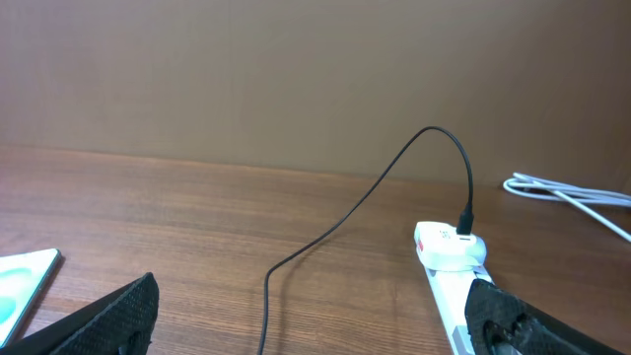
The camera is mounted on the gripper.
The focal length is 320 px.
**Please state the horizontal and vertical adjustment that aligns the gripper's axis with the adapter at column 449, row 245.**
The gripper should go 5.7 inches right and 5.3 inches down.

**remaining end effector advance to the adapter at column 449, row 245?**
I'd say 8.2 inches.

